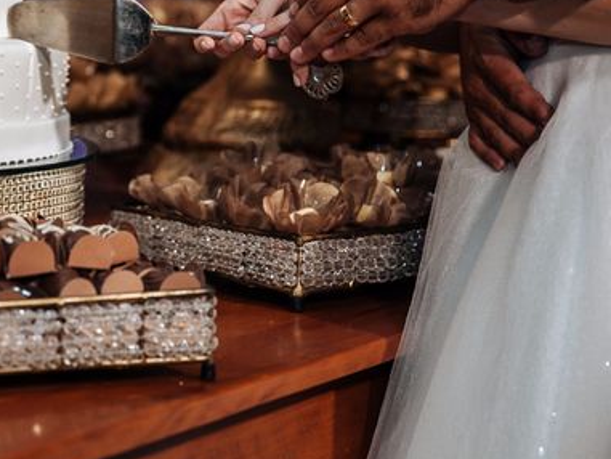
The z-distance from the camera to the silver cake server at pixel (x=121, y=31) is 201 centimeters.
